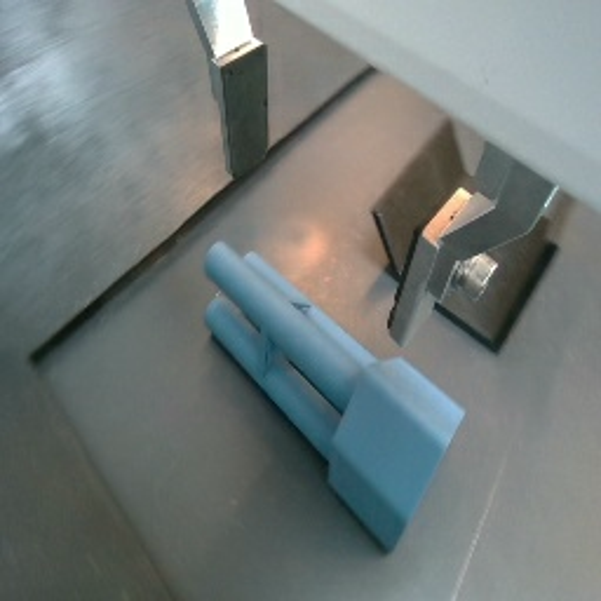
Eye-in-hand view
- How far from the camera would you say the surface at (24, 494) is? Use a full sentence.
- In camera coordinates, the surface at (24, 494) has a depth of 6.4 in.
- Is distance camera to the surface at (320, 468) smaller than 4 in? True or false?
- False
- Is the surface at (599, 383) less than 4 in out from the lens? True or false?
- False
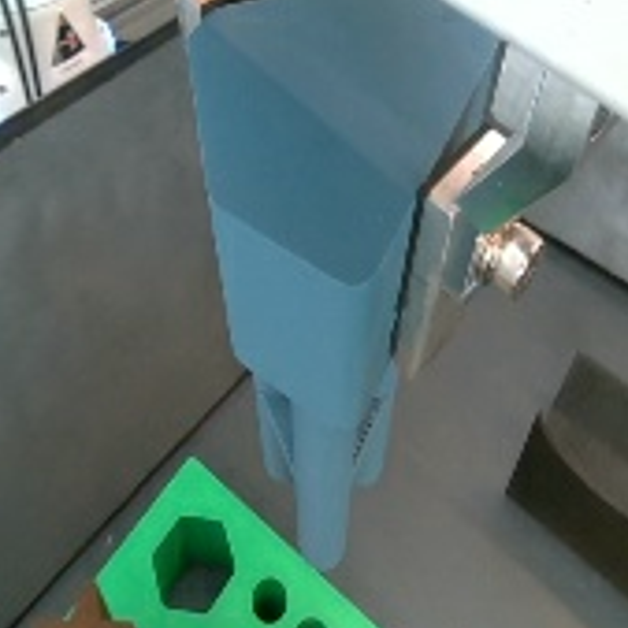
- How far from the camera would you say the surface at (135, 24) is? Use a full sentence.
- In camera coordinates, the surface at (135, 24) has a depth of 33.3 in.
- Is distance camera to the surface at (128, 496) smaller than 10 in? True or false?
- False
- Is the surface at (600, 42) less than 1.1 in out from the lens? True or false?
- False
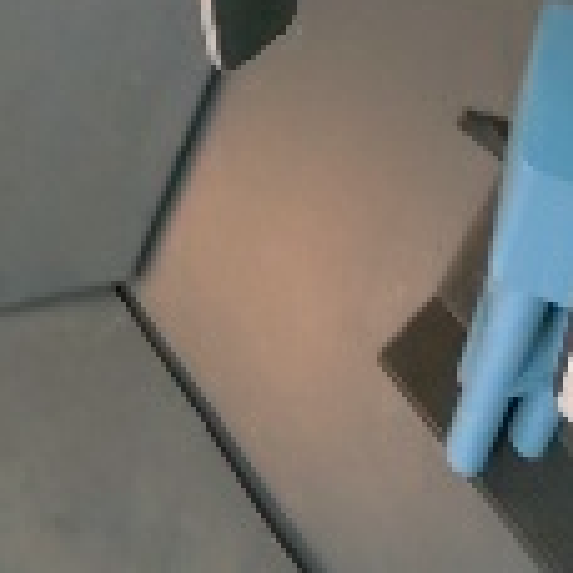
- How far from the camera would you say the surface at (37, 133) is? Use a full sentence.
- In camera coordinates, the surface at (37, 133) has a depth of 19.1 in.
- Is distance camera to the surface at (570, 148) smaller than 12 in? True or false?
- True
- Is the surface at (133, 243) less than 10 in out from the lens? True or false?
- False
